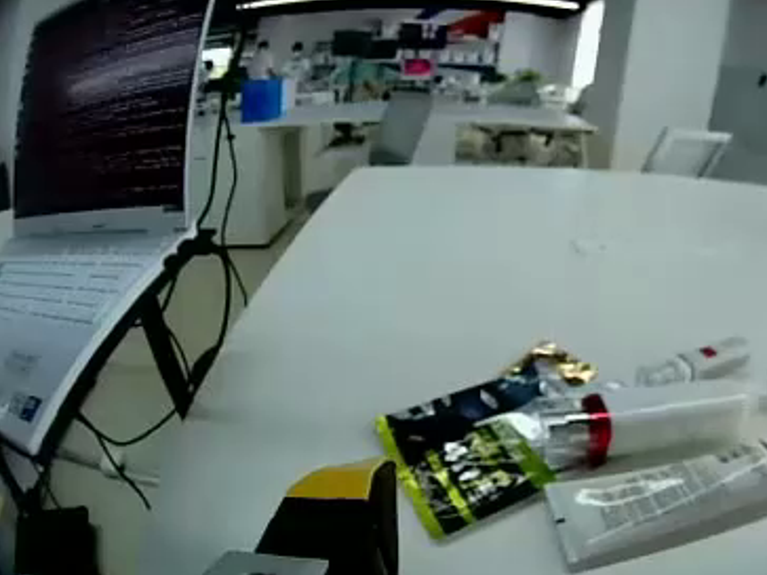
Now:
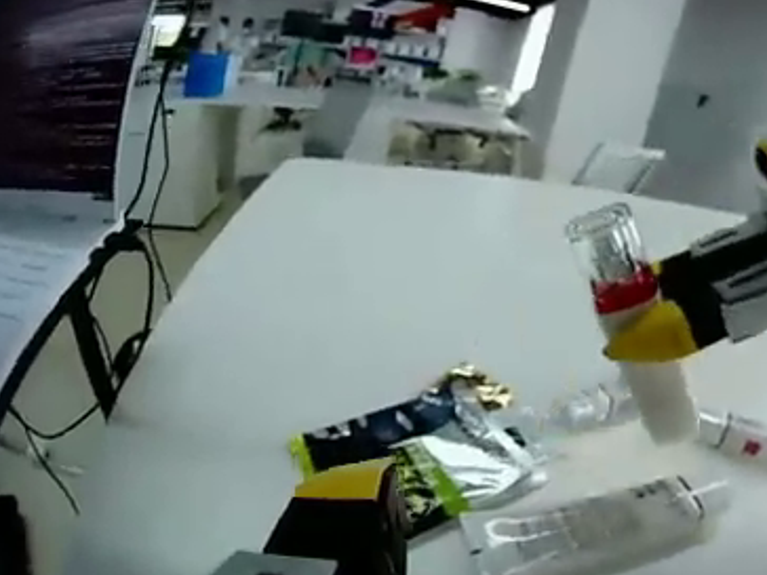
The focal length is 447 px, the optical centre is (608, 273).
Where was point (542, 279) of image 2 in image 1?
[619, 261]
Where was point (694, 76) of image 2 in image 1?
[752, 57]
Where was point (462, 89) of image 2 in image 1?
[522, 90]
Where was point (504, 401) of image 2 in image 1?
[586, 377]
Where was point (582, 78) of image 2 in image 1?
[640, 69]
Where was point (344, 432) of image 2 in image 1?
[428, 412]
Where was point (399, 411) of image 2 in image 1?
[483, 390]
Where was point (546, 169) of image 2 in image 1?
[614, 160]
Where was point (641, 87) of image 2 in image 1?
[700, 73]
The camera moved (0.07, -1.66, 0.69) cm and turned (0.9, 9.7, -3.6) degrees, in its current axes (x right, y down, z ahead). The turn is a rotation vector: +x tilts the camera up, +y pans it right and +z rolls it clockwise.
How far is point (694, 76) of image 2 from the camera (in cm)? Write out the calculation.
In image 1: (752, 57)
Lens distortion: too large to triangulate
Depth: about 337.2 cm
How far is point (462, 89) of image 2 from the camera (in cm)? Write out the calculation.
In image 1: (522, 90)
Lens distortion: too large to triangulate
Depth: about 392.2 cm
